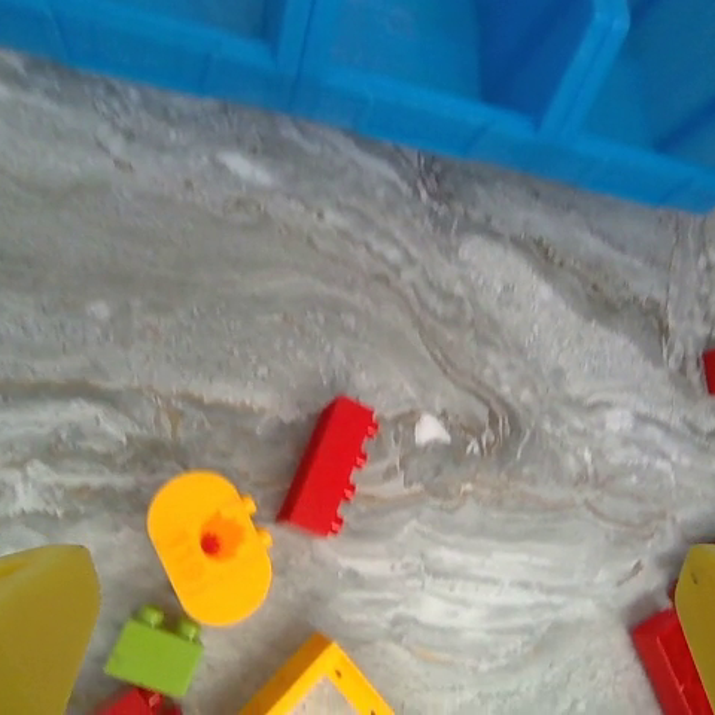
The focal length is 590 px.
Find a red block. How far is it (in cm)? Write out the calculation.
Pixel: (322, 484)
Edges: (305, 530), (359, 404)
Apparent size = √((359 - 305)² + (530 - 404)²) = 137 px
Actual size ≈ 6.2 cm
Depth = focal length · actual size / apparent size = 590 · 6.2 / 137 = 26.7 cm
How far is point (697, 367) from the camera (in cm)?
40.7
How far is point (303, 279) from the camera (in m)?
0.321
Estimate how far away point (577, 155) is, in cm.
35.6
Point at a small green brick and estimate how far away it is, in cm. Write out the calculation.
Pixel: (157, 659)
Edges: (119, 637), (196, 665)
Apparent size = √((196 - 119)² + (665 - 637)²) = 82 px
Actual size ≈ 3.1 cm
Depth = focal length · actual size / apparent size = 590 · 3.1 / 82 = 22.3 cm
